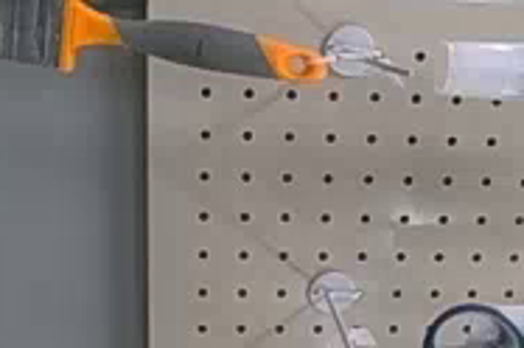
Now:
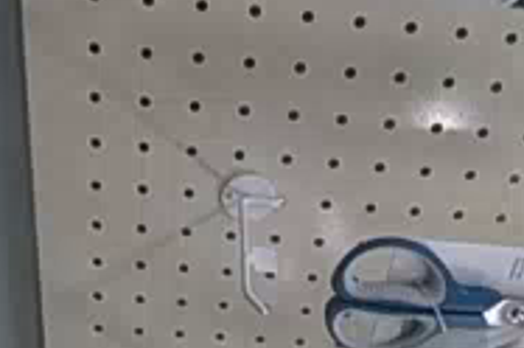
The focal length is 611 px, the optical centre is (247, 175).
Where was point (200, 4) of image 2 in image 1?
[288, 135]
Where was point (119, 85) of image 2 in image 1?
[223, 205]
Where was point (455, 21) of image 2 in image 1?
[485, 132]
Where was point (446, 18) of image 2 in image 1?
[479, 130]
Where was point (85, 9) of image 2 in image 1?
[198, 146]
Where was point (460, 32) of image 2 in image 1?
[491, 141]
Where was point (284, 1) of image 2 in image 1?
[353, 128]
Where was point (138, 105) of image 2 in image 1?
[239, 220]
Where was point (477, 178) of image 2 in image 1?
[520, 260]
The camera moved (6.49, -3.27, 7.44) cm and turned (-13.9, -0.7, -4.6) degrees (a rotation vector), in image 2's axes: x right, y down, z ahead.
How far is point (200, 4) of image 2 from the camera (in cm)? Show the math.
In image 1: (288, 135)
Lens distortion: small
Without the rotation = (288, 135) rotated by (13.9, 0.7, 4.6) degrees = (307, -15)
Disparity in x = 307 - 200 = 107 px
Pixels from centre = 307 - 247 = 60 px
Depth = (focal length × move right - pixels from centre × move ahead) / disparity = (611 × 6.49 - 60 × 7.44) / 107 = (3965.39 - 446.4) / 107 = 3518.99 / 107 = 32.9 cm
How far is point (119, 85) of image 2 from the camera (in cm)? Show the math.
In image 1: (223, 205)
Lens distortion: small
Without the rotation = (223, 205) rotated by (13.9, 0.7, 4.6) degrees = (234, 54)
Disparity in x = 234 - 119 = 115 px
Pixels from centre = 234 - 247 = -13 px
Depth = (focal length × move right - pixels from centre × move ahead) / disparity = (611 × 6.49 - (-13) × 7.44) / 115 = (3965.39 - (-96.72)) / 115 = 4062.11 / 115 = 35.3 cm
